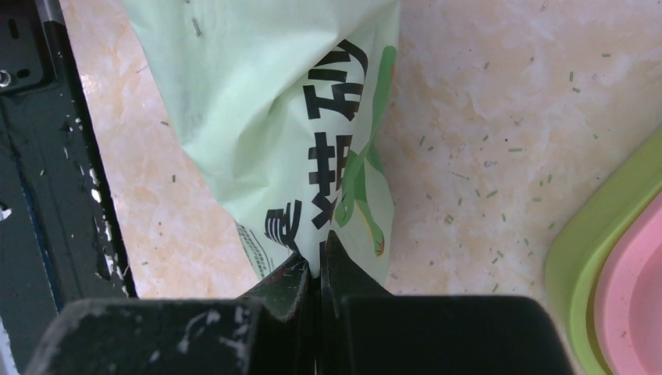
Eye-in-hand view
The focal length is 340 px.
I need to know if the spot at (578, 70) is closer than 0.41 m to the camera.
Yes
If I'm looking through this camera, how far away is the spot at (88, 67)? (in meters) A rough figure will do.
0.28 m
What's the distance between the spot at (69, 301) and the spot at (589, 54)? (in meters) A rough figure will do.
0.47 m
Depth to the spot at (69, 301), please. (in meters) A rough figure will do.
0.29 m
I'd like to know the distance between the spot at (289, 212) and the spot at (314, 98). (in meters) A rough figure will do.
0.03 m
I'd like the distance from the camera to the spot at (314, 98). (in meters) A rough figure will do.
0.09 m
